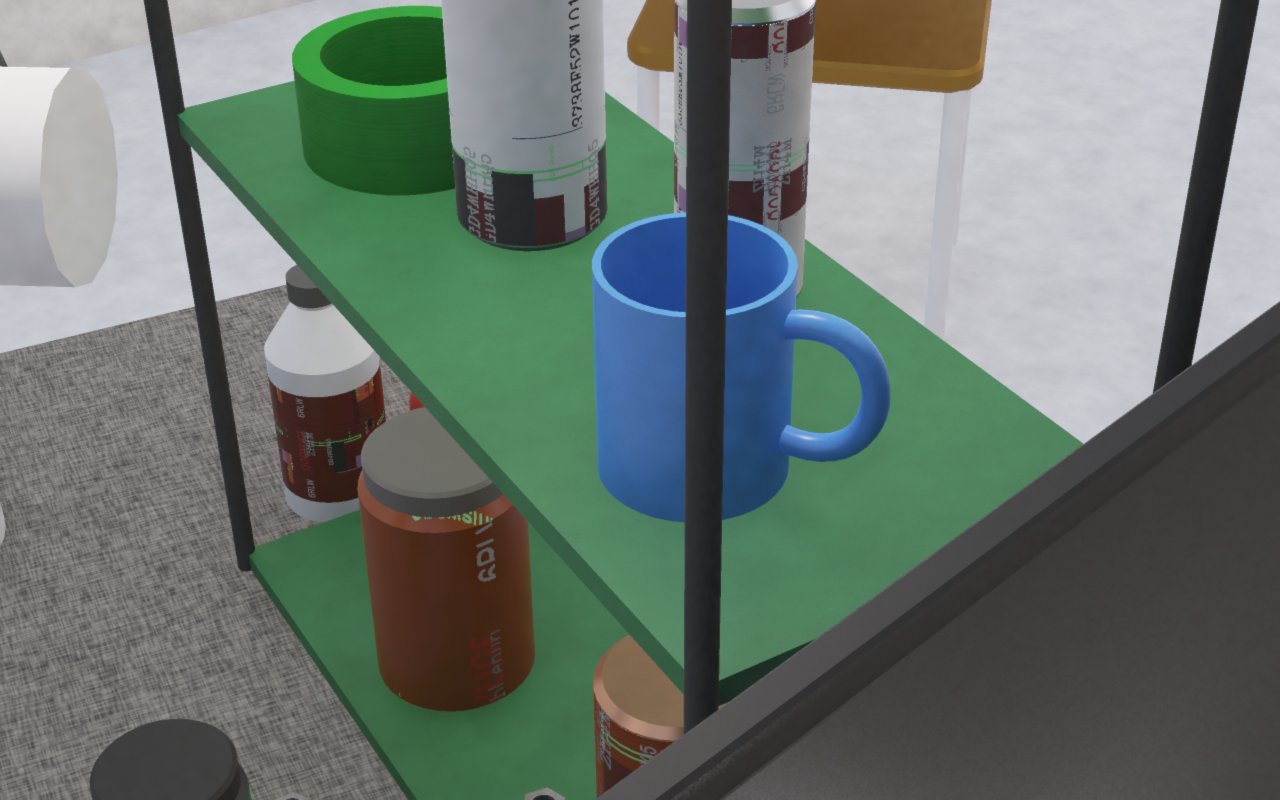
Checking the mug seen at (753, 368) against the bottle seen at (321, 401), the one with less depth is the mug.
The actual distance between the jar seen at (443, 569) and the mug seen at (753, 368) is close to 33 cm.
From where the picture was taken, the jar seen at (443, 569) is about 92 cm away.
From the lens, pixel (818, 133) is about 317 cm away.
The actual distance between the bottle seen at (321, 401) and pixel (523, 646) is close to 20 cm.
From where the picture was taken, pixel (361, 552) is about 109 cm away.
Of pixel (523, 646) and pixel (1151, 77), the one in front from the camera's view is pixel (523, 646).
Pixel (646, 660) lies at roughly 85 cm from the camera.
